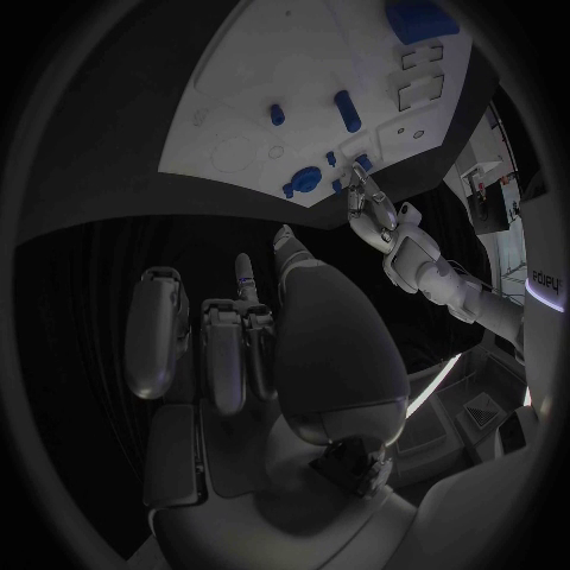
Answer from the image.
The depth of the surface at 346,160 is 0.26 m.
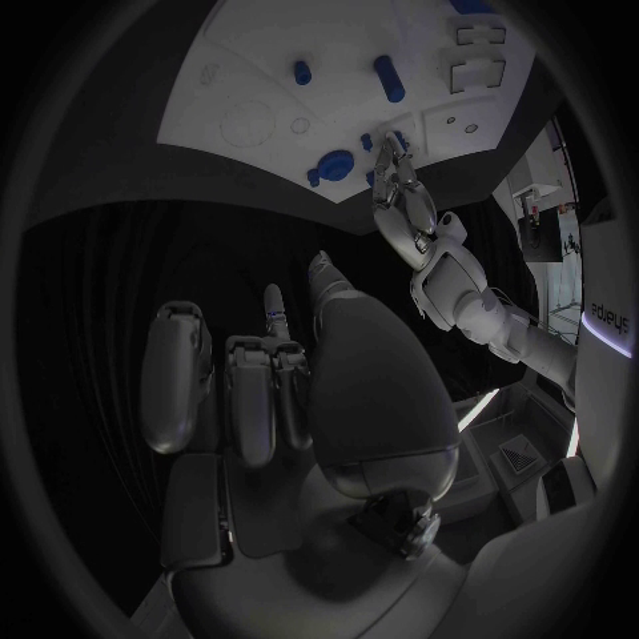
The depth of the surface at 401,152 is 0.18 m.
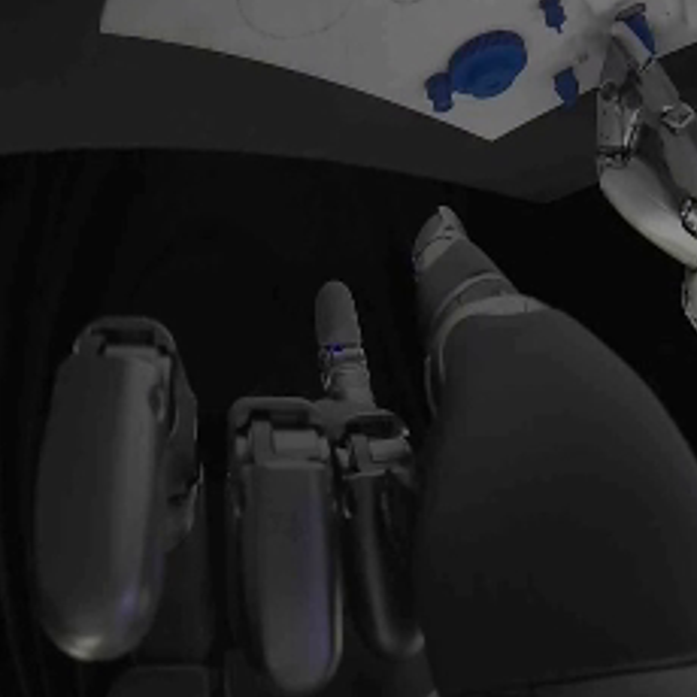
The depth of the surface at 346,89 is 0.29 m.
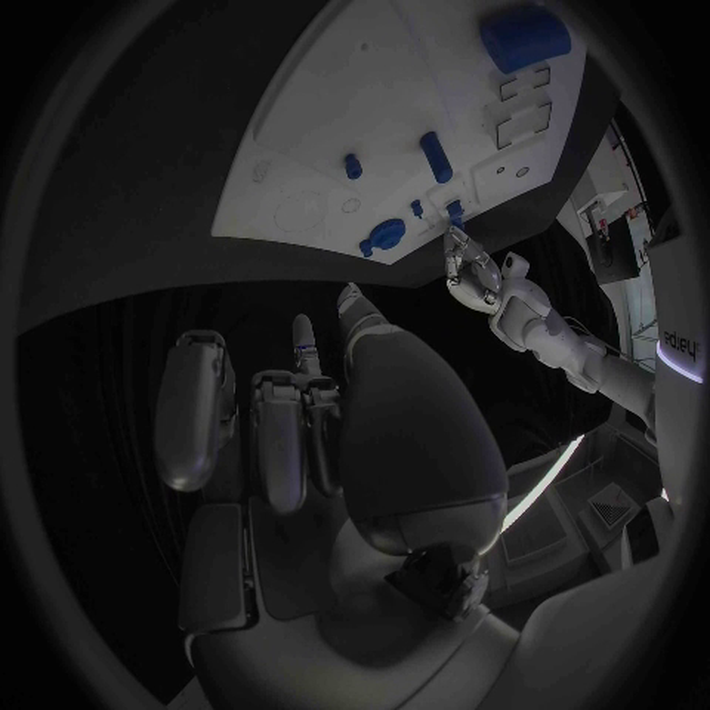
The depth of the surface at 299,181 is 0.16 m.
